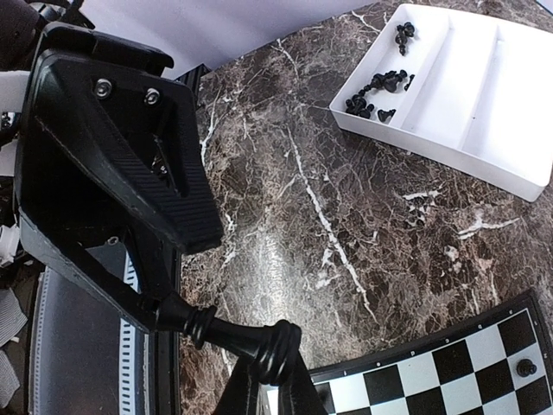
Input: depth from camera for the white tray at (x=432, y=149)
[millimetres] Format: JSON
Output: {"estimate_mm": 275}
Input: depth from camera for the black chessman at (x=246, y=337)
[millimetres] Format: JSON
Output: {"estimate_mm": 78}
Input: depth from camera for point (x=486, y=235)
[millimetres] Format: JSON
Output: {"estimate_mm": 235}
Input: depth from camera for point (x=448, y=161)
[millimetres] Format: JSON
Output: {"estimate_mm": 274}
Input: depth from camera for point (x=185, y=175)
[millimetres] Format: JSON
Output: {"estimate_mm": 93}
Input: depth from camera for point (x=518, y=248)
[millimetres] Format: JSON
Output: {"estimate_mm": 213}
